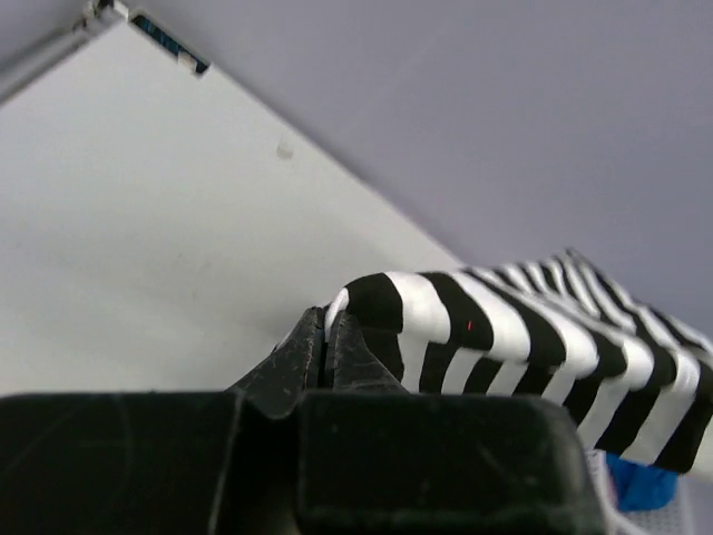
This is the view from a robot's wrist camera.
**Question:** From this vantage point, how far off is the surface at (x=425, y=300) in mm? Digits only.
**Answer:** 167

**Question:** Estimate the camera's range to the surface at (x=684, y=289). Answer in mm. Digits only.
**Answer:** 705

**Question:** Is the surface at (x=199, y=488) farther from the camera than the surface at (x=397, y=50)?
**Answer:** No.

